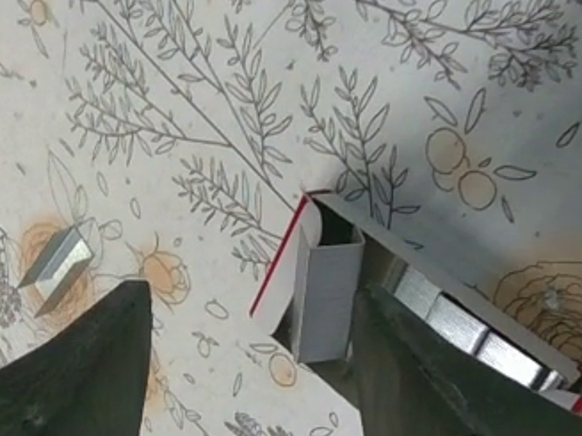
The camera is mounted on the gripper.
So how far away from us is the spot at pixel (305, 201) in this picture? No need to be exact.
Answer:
18cm
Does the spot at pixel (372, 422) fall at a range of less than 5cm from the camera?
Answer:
No
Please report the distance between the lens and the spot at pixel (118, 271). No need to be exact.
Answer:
24cm
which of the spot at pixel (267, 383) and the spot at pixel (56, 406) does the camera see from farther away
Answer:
The spot at pixel (267, 383)
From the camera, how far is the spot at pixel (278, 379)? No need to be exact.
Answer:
21cm
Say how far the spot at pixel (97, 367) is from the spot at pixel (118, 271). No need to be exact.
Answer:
14cm
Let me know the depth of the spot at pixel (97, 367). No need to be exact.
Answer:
10cm
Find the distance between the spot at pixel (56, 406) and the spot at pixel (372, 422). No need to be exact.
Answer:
6cm
